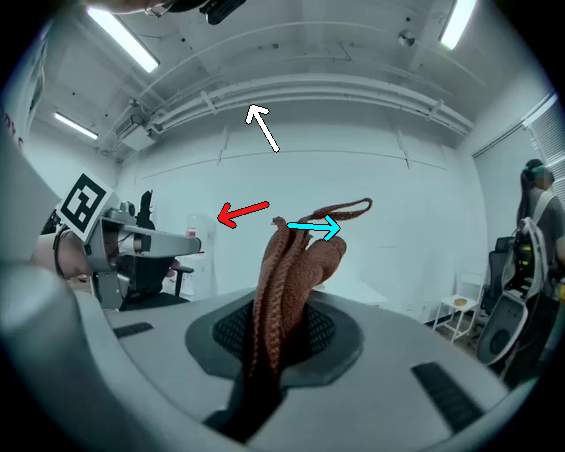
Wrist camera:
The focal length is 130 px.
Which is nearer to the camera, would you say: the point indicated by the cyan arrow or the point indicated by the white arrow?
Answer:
The point indicated by the cyan arrow
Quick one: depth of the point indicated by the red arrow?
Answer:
5.2 feet
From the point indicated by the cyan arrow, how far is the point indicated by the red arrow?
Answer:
4.5 feet
